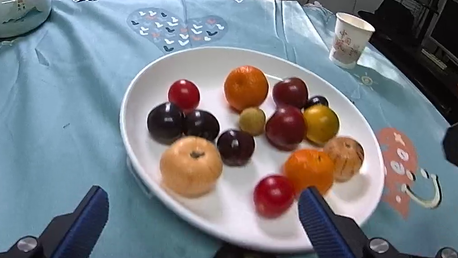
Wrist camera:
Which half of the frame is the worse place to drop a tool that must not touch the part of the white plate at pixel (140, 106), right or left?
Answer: Left
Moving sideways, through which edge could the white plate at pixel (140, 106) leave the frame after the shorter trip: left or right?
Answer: Left
